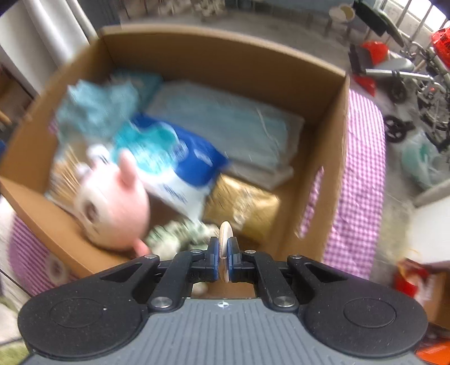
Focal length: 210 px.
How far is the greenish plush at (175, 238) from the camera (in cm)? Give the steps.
Physical span ≈ 7.5 cm
Endpoints: (148, 247), (217, 225)
Span in pixels = √((217 - 148)² + (247 - 225)²) = 72 px
Depth = focal length · physical span / span in pixels = 210 · 7.5 / 72 = 21.9 cm
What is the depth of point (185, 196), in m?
0.218
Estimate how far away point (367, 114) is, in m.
0.299
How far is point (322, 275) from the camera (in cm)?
8.1
